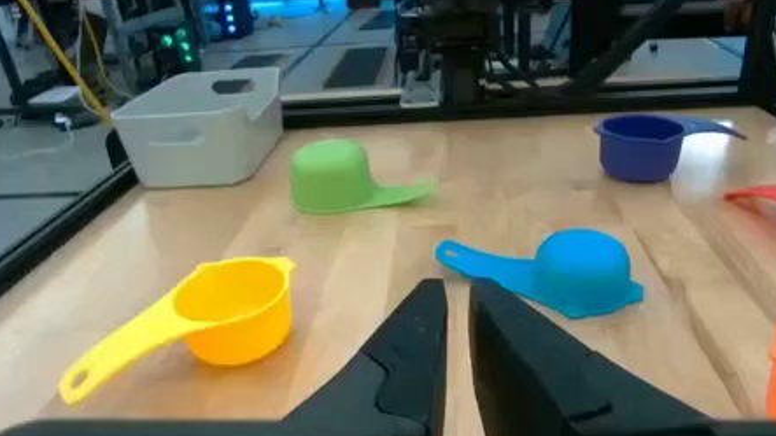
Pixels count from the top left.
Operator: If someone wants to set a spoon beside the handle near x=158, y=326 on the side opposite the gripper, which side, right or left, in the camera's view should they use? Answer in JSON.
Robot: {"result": "left"}
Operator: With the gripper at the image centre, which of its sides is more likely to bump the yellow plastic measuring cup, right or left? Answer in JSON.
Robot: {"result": "left"}
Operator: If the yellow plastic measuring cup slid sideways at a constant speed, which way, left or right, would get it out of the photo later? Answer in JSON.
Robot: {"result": "right"}
